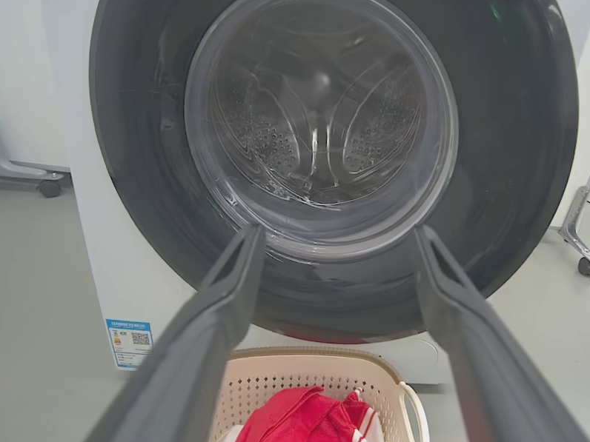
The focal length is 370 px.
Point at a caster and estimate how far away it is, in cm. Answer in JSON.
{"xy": [588, 268], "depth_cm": 99.6}
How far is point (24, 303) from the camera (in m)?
0.67
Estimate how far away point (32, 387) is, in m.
0.53
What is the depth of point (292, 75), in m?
0.42
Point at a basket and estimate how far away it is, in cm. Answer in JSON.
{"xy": [265, 369], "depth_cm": 49.0}
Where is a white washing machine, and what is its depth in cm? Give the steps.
Pixel: (322, 12)
Edges: (67, 149), (572, 149)
Size in pixels = 572 - 67 = 505 px
Physical size: about 50.6 cm
Distance = focal length * physical size / size in pixels = 370 * 50.6 / 505 = 37.1 cm
